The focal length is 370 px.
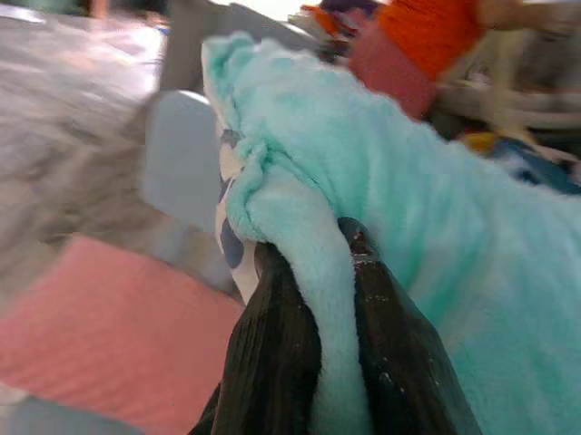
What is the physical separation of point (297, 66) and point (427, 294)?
0.308ft

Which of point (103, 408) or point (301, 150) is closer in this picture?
point (301, 150)

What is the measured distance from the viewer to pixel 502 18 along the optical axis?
3.026ft

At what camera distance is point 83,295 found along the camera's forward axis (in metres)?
0.498

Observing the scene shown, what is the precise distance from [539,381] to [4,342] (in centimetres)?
52.6

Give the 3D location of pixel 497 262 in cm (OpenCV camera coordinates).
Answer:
(6.2, 1.4, 11.1)

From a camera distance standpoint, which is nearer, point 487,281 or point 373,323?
point 373,323

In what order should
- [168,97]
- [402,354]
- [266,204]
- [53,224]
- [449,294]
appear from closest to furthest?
[402,354], [266,204], [449,294], [168,97], [53,224]

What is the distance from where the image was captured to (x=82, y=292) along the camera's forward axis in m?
0.504

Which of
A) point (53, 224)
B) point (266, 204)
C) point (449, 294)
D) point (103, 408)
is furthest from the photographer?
point (53, 224)

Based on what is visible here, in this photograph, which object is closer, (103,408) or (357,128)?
(357,128)

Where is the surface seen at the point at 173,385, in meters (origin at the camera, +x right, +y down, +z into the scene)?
(-0.147, 0.206, 0.449)

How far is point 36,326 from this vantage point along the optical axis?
44.5 cm

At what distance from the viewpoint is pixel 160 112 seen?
1.670ft

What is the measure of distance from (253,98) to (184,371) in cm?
43.2

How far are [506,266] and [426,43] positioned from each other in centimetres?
104.0

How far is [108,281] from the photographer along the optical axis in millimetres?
527

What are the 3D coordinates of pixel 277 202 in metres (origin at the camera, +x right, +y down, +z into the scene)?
(-0.004, -0.003, 0.081)

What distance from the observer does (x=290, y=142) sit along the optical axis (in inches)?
4.18

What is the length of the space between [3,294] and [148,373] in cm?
59.2

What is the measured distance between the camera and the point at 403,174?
0.378ft

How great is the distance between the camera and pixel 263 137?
11.0 centimetres

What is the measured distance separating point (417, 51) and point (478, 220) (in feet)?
3.344
